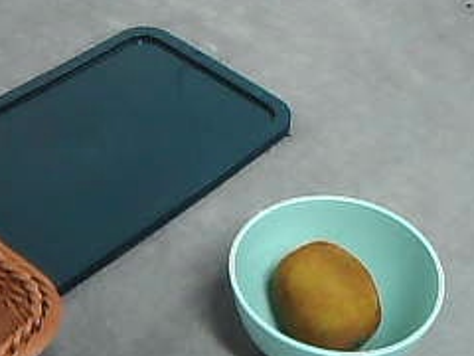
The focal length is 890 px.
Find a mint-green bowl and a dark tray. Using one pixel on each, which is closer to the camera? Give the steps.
Mint-green bowl: pixel (403, 266), depth ~ 52.9 cm
Dark tray: pixel (74, 165), depth ~ 59.8 cm
Comparison: 52.9 < 59.8
Answer: mint-green bowl
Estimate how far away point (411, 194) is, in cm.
62.5
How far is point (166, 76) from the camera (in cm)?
67.4
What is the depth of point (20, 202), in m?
0.568
